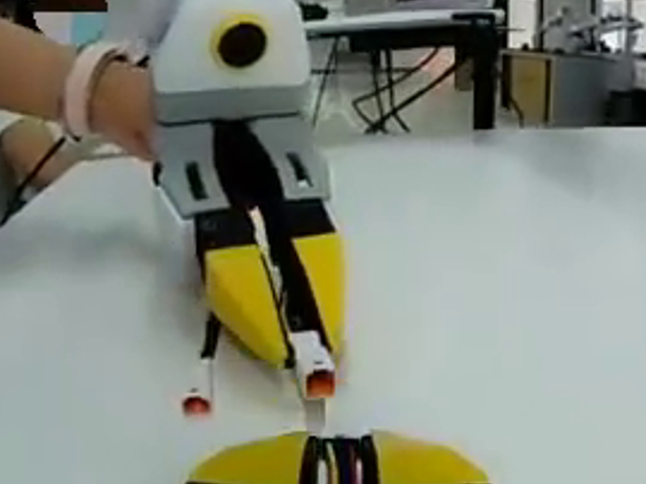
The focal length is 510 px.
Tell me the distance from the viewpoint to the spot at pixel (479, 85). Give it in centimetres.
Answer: approximately 73.3 cm
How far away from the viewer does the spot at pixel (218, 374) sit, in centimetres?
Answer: approximately 19.6 cm
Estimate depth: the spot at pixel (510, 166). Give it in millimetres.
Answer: approximately 476 mm
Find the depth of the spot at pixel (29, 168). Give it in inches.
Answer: approximately 31.2 in
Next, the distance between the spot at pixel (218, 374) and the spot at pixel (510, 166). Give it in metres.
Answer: approximately 0.383 m
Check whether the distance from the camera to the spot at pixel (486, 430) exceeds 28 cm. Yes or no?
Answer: no
